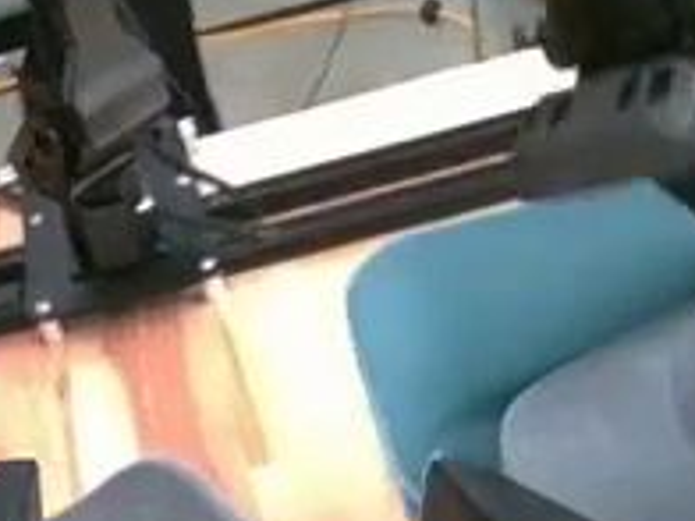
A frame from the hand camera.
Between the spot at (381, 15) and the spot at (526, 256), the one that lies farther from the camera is the spot at (381, 15).
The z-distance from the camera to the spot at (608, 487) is 19.8 inches.
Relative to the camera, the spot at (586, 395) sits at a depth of 21.4 inches.
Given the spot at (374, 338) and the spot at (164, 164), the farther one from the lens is the spot at (164, 164).
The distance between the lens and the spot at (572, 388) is 21.7 inches.
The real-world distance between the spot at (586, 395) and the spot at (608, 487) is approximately 2.1 inches.
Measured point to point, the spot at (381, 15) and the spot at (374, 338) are 107.0 inches apart.
